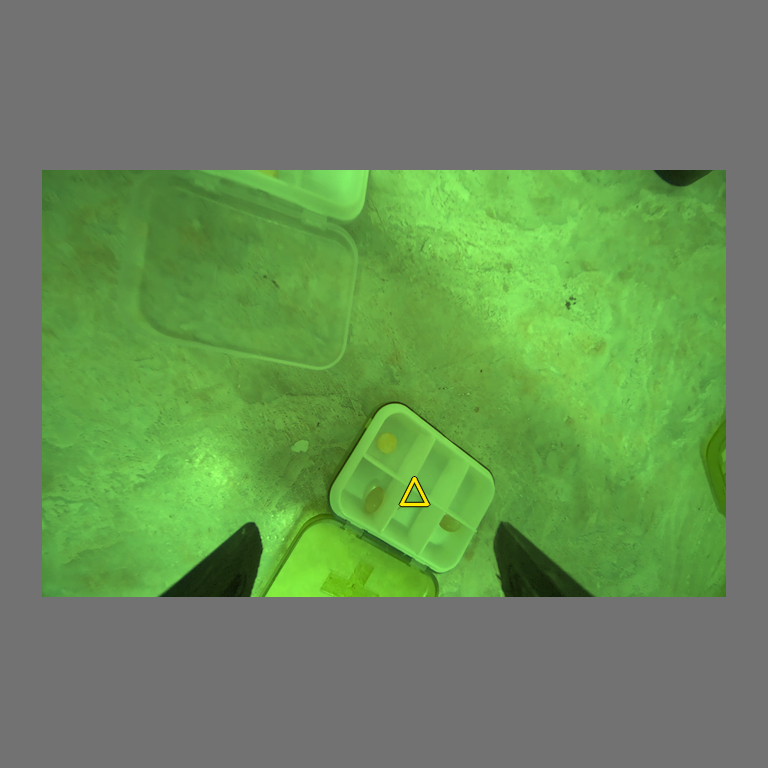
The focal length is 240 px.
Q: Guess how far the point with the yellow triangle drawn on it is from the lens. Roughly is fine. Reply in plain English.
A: Depth: 0.16 metres.
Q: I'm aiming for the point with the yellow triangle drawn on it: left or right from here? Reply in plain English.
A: Right, no doubt.
